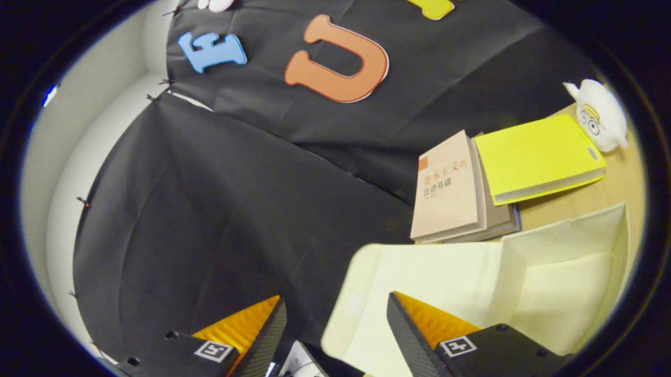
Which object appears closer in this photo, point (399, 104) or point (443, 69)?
point (443, 69)

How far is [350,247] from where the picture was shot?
816 mm

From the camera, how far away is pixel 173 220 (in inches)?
24.27

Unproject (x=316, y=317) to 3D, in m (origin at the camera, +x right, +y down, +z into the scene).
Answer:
(-0.082, 0.621, 0.728)

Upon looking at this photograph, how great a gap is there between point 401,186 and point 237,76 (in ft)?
2.815

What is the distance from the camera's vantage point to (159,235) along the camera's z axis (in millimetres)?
563

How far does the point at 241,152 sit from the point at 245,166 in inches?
2.79

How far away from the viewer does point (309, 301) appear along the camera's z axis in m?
0.734

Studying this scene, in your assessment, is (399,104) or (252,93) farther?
(252,93)

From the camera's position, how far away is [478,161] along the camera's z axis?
0.368 metres

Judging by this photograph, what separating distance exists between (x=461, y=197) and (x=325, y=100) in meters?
0.552

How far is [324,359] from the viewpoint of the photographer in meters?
0.607

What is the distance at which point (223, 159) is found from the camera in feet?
2.468

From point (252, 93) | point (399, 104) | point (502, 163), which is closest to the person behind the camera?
point (502, 163)

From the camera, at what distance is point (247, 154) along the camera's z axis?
780 mm

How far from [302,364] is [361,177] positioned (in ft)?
3.279

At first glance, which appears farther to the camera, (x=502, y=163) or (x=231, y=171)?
(x=231, y=171)

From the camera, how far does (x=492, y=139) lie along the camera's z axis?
34.9 cm

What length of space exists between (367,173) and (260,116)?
525 millimetres

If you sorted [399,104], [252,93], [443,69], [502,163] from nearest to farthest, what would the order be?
[502,163], [443,69], [399,104], [252,93]

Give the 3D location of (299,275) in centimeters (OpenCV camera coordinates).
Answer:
(-14.2, 38.7, 74.8)

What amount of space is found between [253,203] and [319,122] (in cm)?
42.6

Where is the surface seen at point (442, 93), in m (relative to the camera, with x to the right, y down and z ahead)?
(0.308, -0.328, 0.500)
